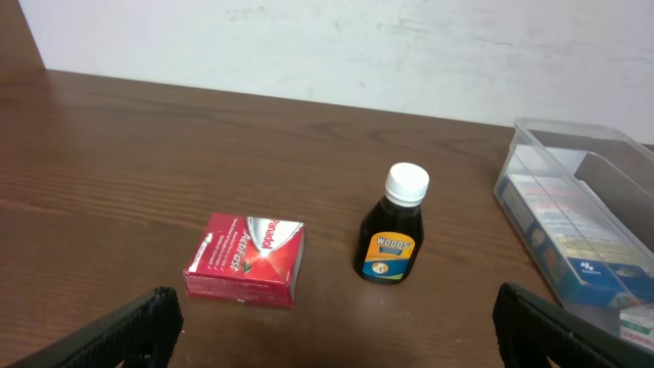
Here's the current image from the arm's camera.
* **the bottle at (391, 235) depth:** 26.3 cm.
* **the red box at (243, 266) physical width:** 8.3 cm.
* **breadth of the bottle at (391, 235):** 4.6 cm.
* **the container at (575, 184) depth (from camera):** 29.4 cm.
